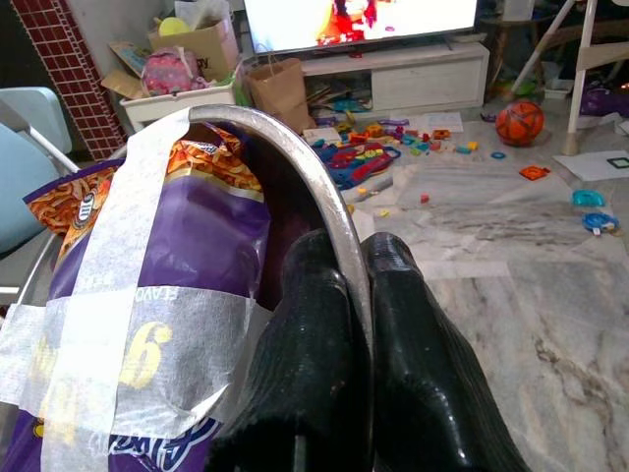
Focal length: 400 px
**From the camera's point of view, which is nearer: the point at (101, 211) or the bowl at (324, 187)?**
Looks like the bowl at (324, 187).

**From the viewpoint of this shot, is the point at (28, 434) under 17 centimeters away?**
Yes.

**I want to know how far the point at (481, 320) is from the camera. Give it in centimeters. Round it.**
99 centimeters or so.

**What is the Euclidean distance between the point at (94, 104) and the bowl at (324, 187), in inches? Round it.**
Just about 69 inches.

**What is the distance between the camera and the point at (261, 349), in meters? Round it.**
That's 0.08 meters.

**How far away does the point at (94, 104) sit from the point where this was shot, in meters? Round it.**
The camera is 1.55 meters from the point at (94, 104).

